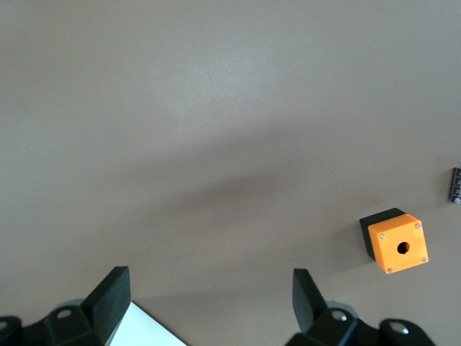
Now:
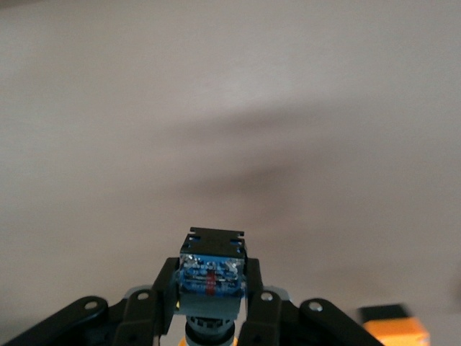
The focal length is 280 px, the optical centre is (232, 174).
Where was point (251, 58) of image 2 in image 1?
out of view
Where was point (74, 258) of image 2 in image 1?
[85, 225]
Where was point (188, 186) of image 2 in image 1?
[186, 129]
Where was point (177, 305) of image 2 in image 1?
on the gripper
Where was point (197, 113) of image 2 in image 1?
[184, 58]
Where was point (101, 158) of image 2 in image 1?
[99, 117]
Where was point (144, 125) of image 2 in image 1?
[136, 77]
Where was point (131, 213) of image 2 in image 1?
[135, 166]
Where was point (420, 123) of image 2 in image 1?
[380, 36]
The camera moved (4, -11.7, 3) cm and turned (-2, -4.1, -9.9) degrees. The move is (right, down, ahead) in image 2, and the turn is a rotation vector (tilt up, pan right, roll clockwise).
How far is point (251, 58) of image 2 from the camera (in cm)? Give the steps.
Same point in image 1: out of view, so can't triangulate
Depth: about 37.7 cm
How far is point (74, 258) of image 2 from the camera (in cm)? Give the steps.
Same point in image 1: (85, 225)
Lens distortion: small
With the camera's turn undone = (85, 225) rotated by (2, 4.1, 9.9) degrees = (105, 190)
Disparity in y = 190 - 258 = -68 px
Pixels from centre = 190 - 174 = 16 px
Depth = (focal length * move down - pixels from centre * move ahead) / disparity = (280 * (-11.7) - 16 * 3) / (-68) = (-3276 - 48) / (-68) = -3324 / (-68) = 48.9 cm
